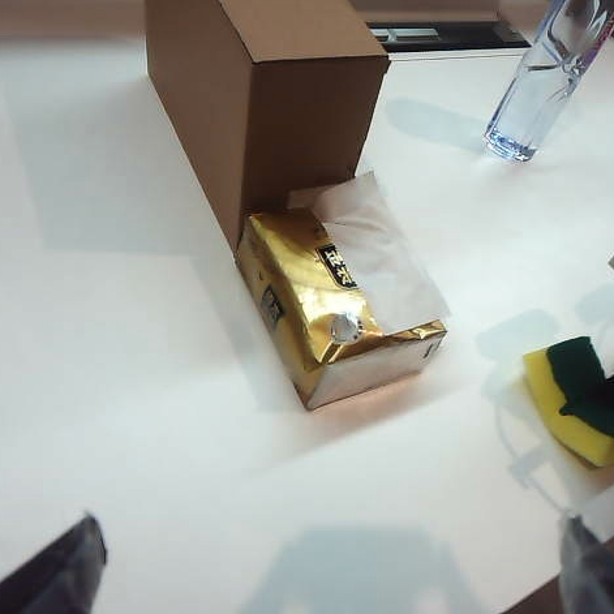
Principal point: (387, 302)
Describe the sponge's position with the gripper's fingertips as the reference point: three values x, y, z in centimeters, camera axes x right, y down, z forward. (16.7, 5.9, 33.8)
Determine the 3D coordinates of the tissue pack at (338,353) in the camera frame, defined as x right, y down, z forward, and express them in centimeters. (-3.1, 3.2, 37.2)
